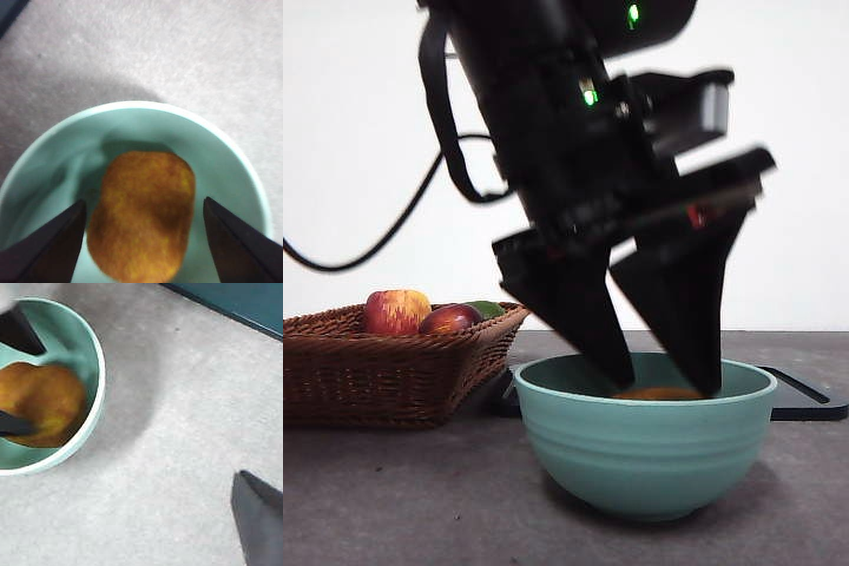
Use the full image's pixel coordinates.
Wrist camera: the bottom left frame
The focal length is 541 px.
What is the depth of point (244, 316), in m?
0.37
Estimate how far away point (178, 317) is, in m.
0.39
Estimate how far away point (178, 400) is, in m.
0.37
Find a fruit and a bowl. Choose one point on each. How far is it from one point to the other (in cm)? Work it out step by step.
Fruit: pixel (34, 401), depth: about 34.4 cm
Bowl: pixel (82, 355), depth: about 37.0 cm
Gap in the image plane: about 4.3 cm
Depth gap = 37.0 - 34.4 = 2.6 cm
Distance = sqrt(gap in the image plane^2 + depth gap^2) = sqrt(4.3^2 + 2.6^2) = 5.0 cm
